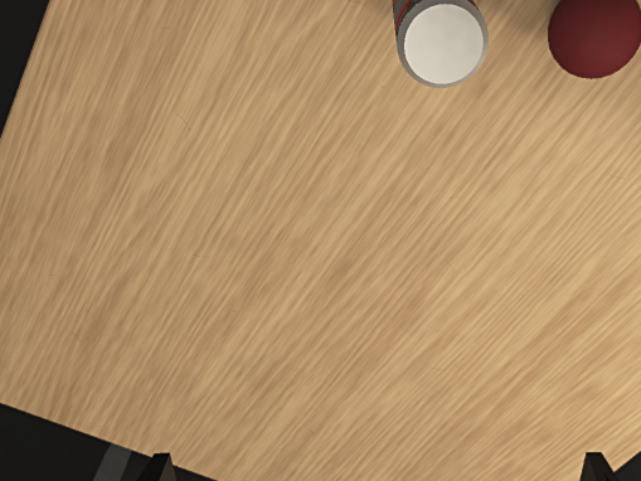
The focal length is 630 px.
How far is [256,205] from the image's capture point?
571mm

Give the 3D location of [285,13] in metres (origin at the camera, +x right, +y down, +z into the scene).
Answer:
(-0.025, -0.172, 0.479)

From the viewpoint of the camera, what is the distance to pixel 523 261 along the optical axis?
582 millimetres

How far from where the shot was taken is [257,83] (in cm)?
51.1

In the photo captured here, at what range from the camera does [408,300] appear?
0.616 metres

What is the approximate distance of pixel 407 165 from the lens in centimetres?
53.8

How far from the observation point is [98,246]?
60.7cm

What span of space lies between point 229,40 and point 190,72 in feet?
0.137

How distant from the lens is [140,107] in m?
0.530

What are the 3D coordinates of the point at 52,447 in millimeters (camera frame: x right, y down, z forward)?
(-826, 645, 2074)

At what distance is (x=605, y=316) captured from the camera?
0.610m
